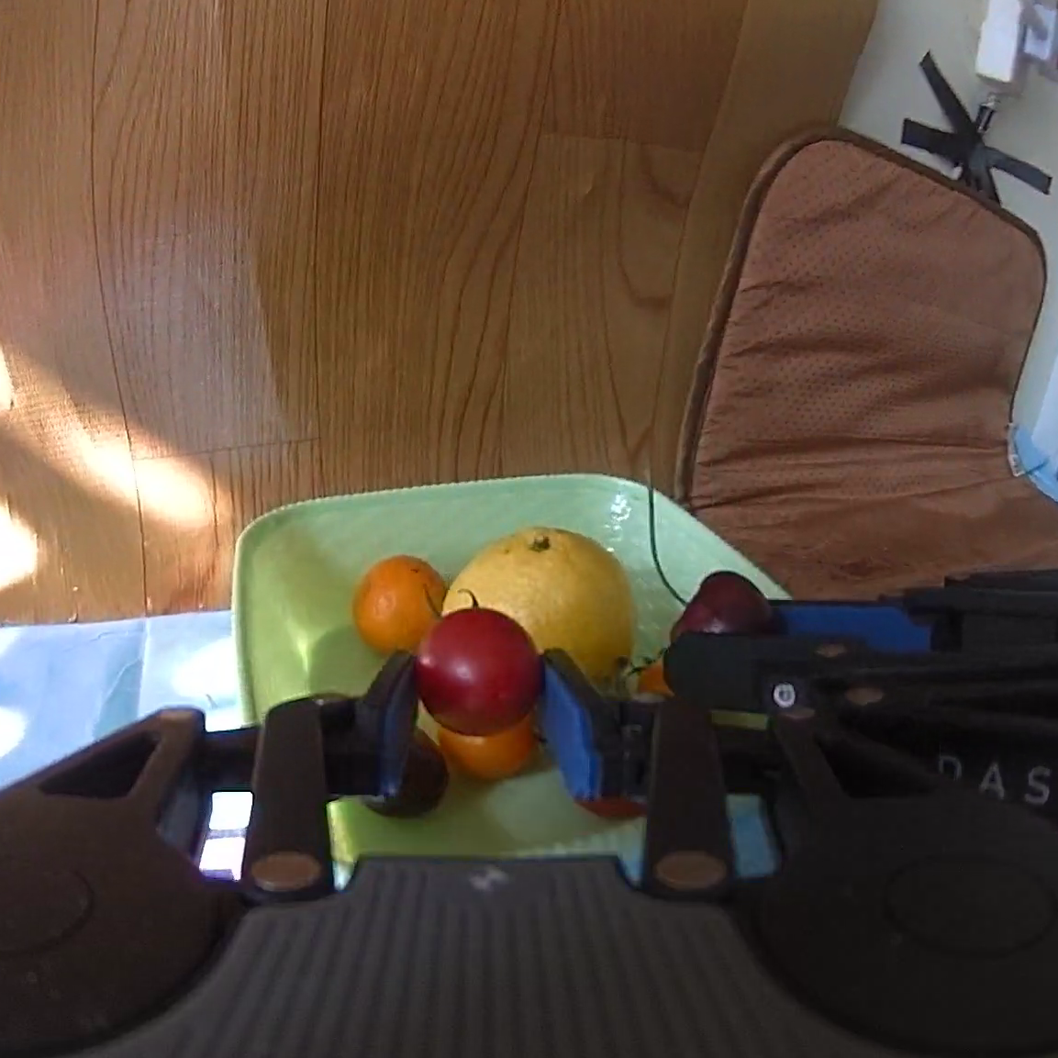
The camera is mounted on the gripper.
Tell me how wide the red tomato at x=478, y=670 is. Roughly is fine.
0.03m
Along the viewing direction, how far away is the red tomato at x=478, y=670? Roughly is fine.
0.14m
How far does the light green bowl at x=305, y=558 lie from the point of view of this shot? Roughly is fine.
0.26m
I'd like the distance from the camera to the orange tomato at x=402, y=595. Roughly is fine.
0.24m
